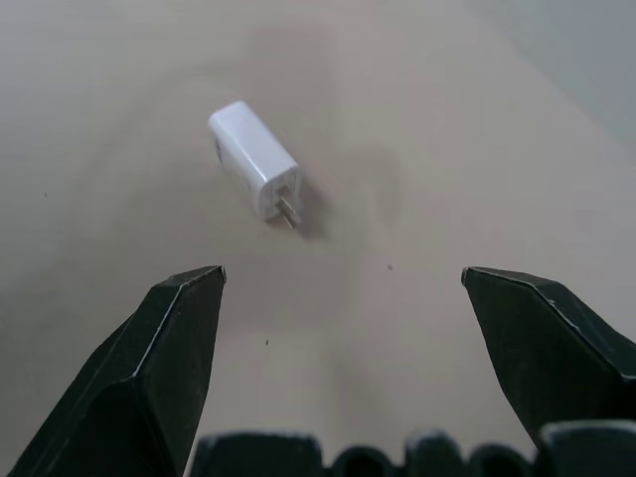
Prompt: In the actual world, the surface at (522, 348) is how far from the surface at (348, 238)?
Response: roughly 13.9 centimetres

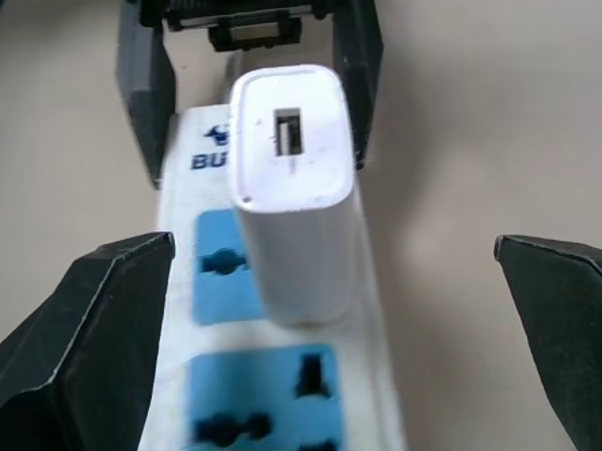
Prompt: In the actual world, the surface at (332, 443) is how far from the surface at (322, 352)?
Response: roughly 1.9 centimetres

